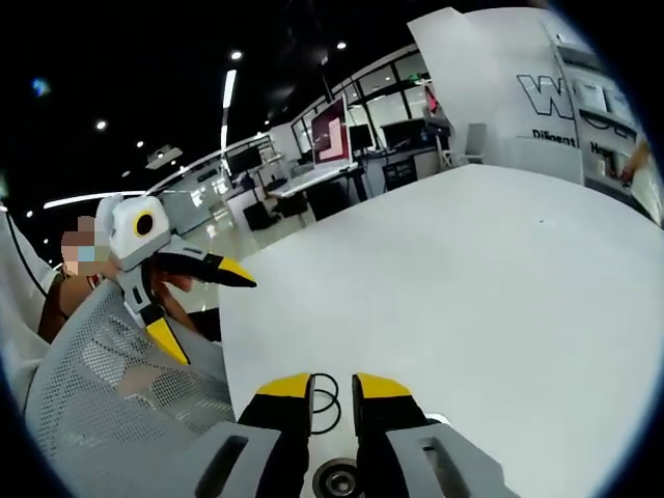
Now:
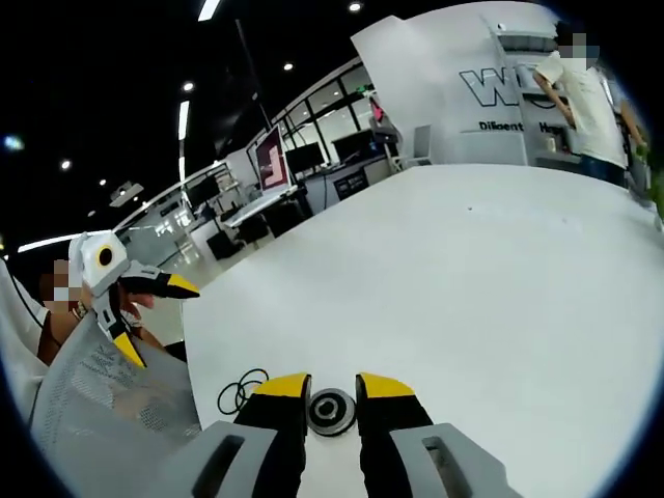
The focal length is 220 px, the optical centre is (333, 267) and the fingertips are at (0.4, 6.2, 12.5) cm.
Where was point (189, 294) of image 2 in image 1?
[243, 282]
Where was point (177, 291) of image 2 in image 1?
[229, 277]
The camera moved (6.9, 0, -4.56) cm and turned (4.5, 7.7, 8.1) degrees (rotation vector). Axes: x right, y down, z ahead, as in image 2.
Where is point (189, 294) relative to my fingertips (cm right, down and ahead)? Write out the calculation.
In image 1: (243, 282)
Lens distortion: too large to triangulate
Estimated depth: about 23.3 cm
Right of the camera: about -18.2 cm
Down from the camera: about 3.3 cm
Offset = (right, down, depth) - fingertips = (-18.2, 3.3, 23.3) - (0.4, 6.2, 12.5) = (-18.6, -2.9, 10.8) cm
Between the fingers? no
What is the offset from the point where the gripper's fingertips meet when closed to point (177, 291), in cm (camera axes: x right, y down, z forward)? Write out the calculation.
In image 1: (229, 277)
Lens distortion: too large to triangulate
Estimated depth: about 22.7 cm
Right of the camera: about -19.7 cm
Down from the camera: about 3.0 cm
Offset = (right, down, depth) - fingertips = (-19.7, 3.0, 22.7) - (0.4, 6.2, 12.5) = (-20.1, -3.2, 10.2) cm
Between the fingers? no
